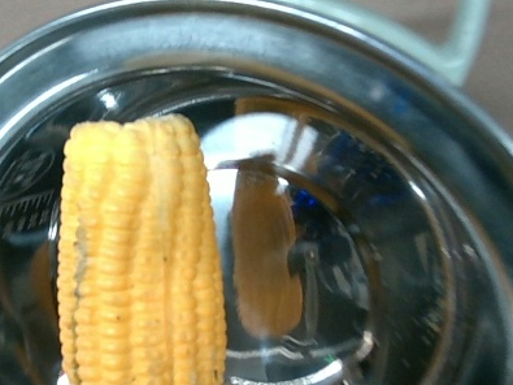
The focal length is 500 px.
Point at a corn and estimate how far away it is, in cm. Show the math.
Location: (139, 272)
Edge pixels: (62, 347), (225, 334)
Size in the image = sqrt((225 - 62)^2 + (347 - 334)^2) = 164 px
Real size: about 4.4 cm
Distance from the camera = focal length * real size / size in the image = 500 * 4.4 / 164 = 13.4 cm
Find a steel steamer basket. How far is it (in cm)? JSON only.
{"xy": [431, 383], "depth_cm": 20.5}
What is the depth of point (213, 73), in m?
0.152
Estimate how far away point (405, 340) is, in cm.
22.2
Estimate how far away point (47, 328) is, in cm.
19.9
